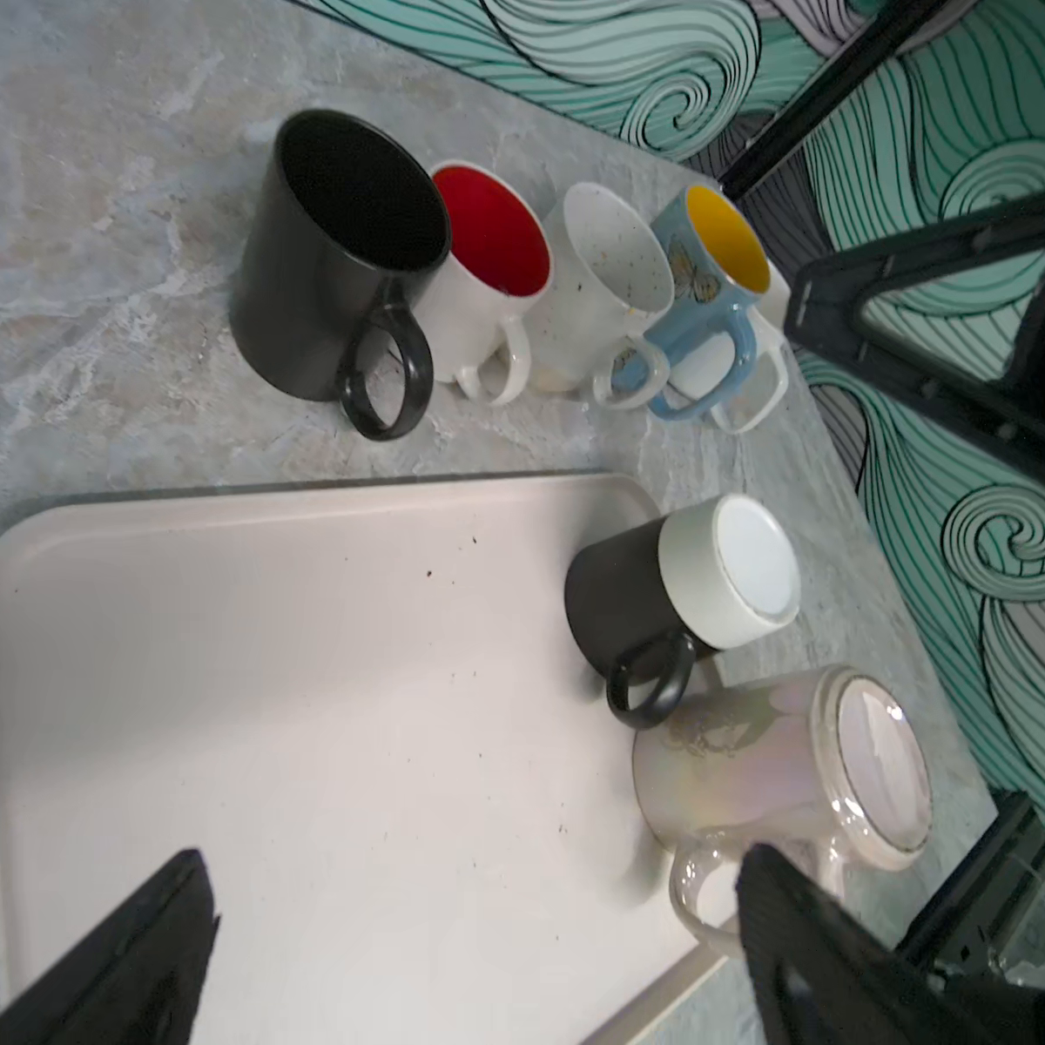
If the robot picked up the tray near (289, 680), would it need to carry it left or right to reach the blue mug? Answer: right
Should the blue mug go down or up in the frame in order to reach the handle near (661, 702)? Answer: down
Horizontal direction for moving the handle to the tray near (289, 680)? (left/right) Answer: left
To get the tray near (289, 680) over to the blue mug, would it have to move closer to the camera or farther from the camera? Answer: farther
Is the gripper opening of 1 inch too narrow to fit around the handle? Answer: yes
